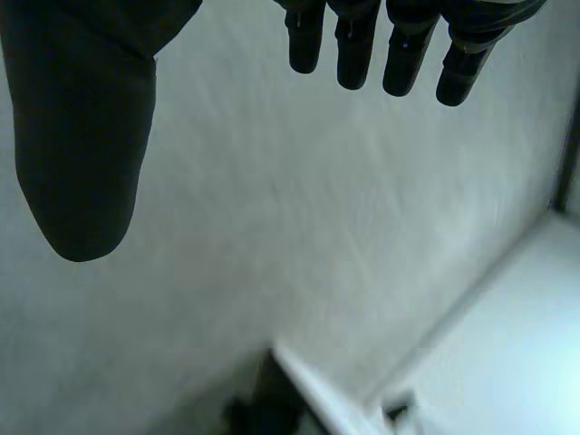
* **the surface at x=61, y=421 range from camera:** 796 mm
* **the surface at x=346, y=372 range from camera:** 1537 mm
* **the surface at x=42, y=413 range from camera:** 756 mm
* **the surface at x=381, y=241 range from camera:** 1190 mm
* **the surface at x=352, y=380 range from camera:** 1623 mm
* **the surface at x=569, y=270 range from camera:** 1827 mm
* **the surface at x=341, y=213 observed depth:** 1000 mm
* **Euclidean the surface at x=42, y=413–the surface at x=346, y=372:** 1134 mm
